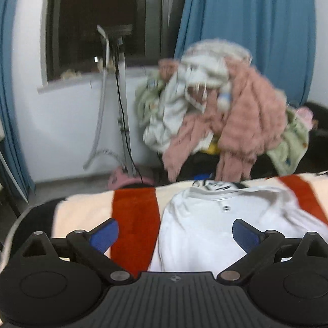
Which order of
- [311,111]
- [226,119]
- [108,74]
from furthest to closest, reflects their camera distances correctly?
[311,111] → [108,74] → [226,119]

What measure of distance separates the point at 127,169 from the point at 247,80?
90.2 cm

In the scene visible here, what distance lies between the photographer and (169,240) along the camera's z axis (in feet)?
0.83

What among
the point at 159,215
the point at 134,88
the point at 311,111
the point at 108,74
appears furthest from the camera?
the point at 311,111

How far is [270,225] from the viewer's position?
27.3cm

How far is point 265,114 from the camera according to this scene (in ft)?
2.77

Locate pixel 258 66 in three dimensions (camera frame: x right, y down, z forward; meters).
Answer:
(0.762, -0.828, 1.277)

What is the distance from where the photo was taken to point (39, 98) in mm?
1113

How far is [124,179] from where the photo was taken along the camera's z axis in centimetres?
122.6

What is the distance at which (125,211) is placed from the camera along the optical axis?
30.0 centimetres

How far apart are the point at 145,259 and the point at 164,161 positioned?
692 millimetres

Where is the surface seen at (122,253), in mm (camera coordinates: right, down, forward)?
(-59, 122, 234)

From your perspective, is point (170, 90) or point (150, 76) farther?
point (150, 76)

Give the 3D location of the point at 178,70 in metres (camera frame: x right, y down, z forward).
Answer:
(0.070, -0.478, 0.883)

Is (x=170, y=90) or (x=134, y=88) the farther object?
(x=134, y=88)

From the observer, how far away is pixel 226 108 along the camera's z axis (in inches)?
33.64

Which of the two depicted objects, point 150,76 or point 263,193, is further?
point 150,76

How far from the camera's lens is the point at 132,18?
3.620 feet

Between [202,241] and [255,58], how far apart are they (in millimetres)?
1552

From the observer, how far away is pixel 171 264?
0.22 metres

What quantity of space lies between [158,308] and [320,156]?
1318 mm

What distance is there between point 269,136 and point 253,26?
38.51 inches

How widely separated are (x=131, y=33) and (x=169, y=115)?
2.752 ft
